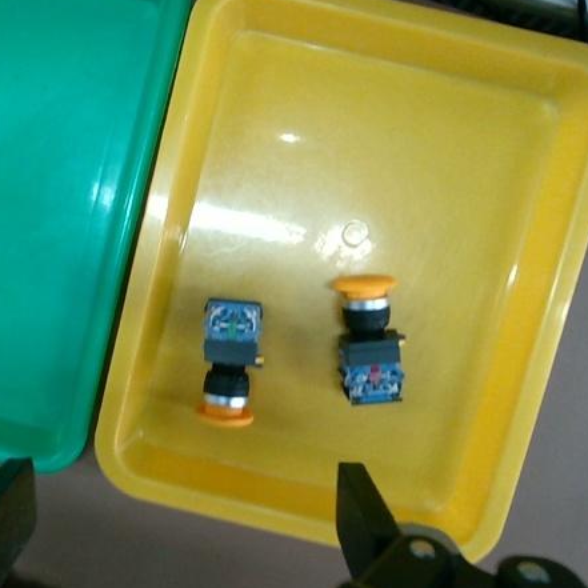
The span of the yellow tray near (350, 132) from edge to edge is 26.9 cm.
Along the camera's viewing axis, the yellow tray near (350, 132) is 33.6 cm out.
